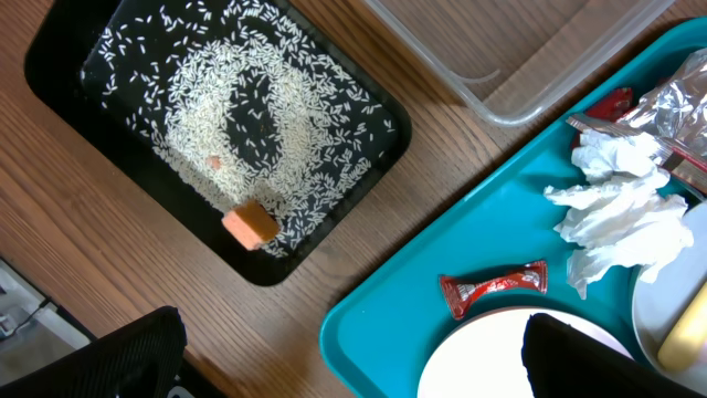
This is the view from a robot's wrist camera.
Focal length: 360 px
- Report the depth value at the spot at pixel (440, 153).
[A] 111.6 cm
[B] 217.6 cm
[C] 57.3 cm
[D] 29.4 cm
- [D]
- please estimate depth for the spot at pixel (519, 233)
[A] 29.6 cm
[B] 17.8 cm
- [A]
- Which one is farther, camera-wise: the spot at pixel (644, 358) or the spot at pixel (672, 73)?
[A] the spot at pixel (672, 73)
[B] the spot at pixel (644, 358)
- [B]
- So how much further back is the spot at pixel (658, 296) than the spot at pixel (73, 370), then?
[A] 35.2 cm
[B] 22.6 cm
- [B]
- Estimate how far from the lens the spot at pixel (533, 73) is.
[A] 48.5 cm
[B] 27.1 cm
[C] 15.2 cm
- [B]
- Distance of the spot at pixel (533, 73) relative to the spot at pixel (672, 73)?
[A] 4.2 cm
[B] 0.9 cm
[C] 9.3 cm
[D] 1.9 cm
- [C]
